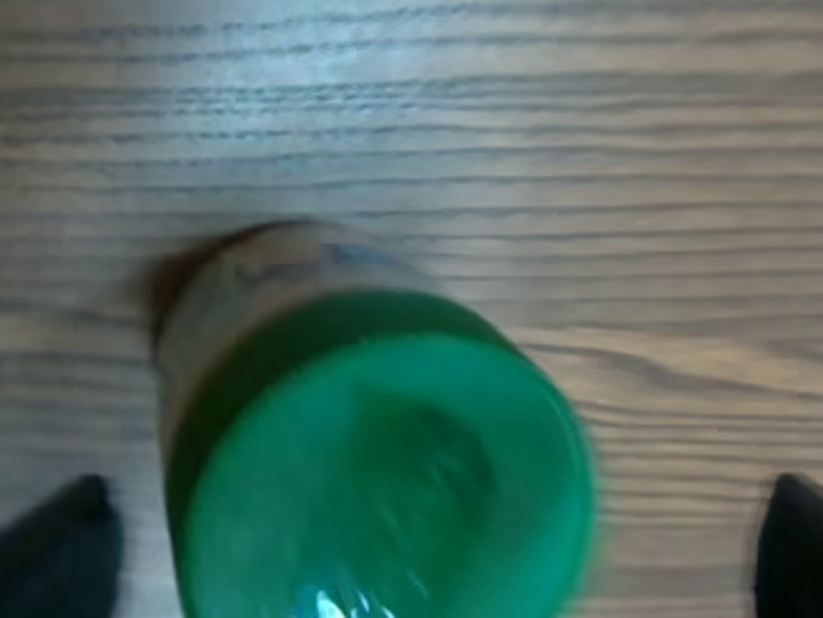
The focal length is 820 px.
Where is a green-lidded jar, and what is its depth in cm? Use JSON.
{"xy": [382, 498], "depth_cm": 11.6}
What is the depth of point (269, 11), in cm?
18.0
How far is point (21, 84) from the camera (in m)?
0.169
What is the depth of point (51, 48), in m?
0.169
